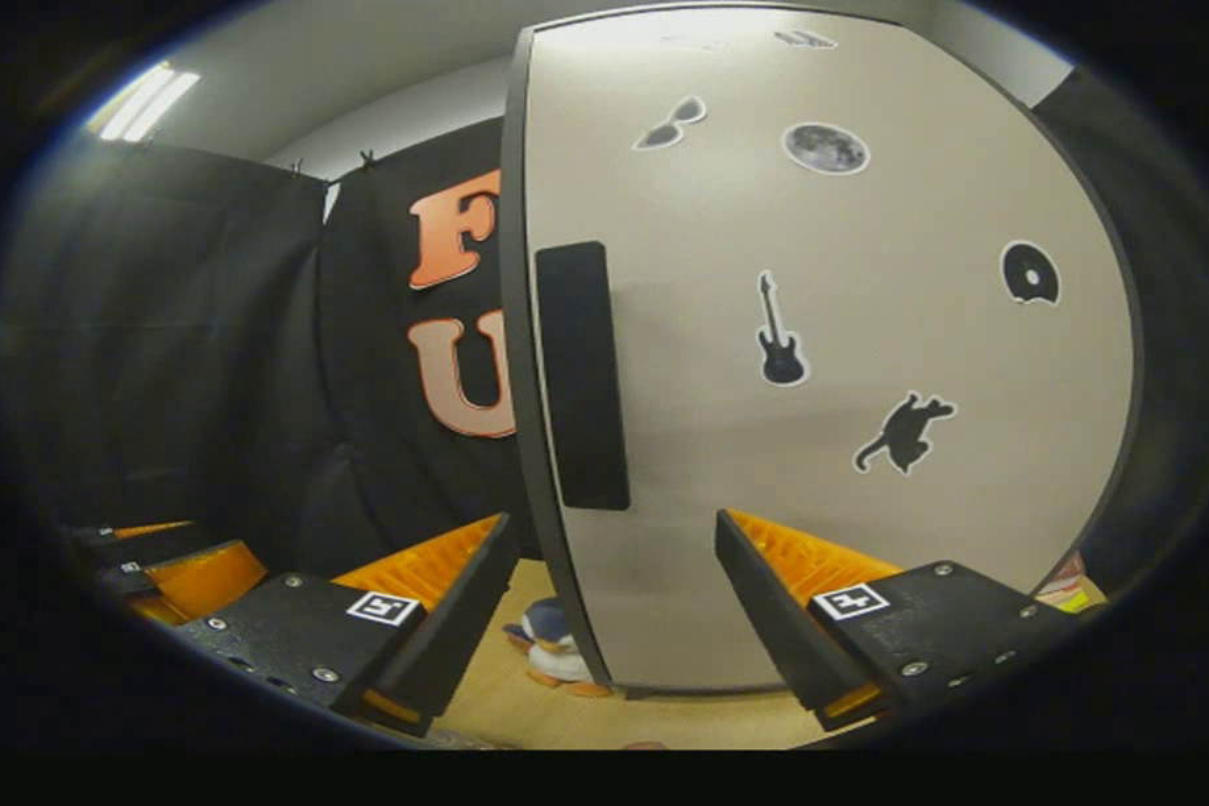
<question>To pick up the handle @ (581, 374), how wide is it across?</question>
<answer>0.033m</answer>
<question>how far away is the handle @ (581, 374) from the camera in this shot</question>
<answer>0.179m</answer>
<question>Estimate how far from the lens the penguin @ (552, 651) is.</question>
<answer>0.366m</answer>
